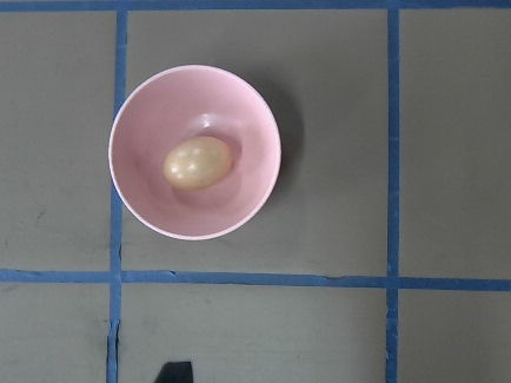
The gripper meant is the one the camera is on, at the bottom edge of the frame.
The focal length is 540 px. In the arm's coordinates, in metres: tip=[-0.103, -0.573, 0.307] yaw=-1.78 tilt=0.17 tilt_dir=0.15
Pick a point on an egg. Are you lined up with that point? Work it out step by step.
Egg: pixel (199, 160)
Spot straight below the gripper: (351, 263)
Offset right in the picture: about -0.125 m
Offset up in the picture: about 0.088 m
Picture right, in the arm's axes = (cos(yaw), sin(yaw)) = (cos(-1.78), sin(-1.78)) = (-0.208, -0.978)
Picture up, in the arm's axes = (-sin(yaw), cos(yaw)) = (0.978, -0.208)
Move = offset right * picture right + offset up * picture up = -0.125 * (-0.208, -0.978) + 0.088 * (0.978, -0.208) = (0.112, 0.104) m
New position = tip + move = (-0.103, -0.573) + (0.112, 0.104) = (0.009, -0.469) m
Length of the move = sqrt(0.112^2 + 0.104^2) = 0.153 m
Lined up (within 0.02 m)? 0.153 >= 0.02, so no
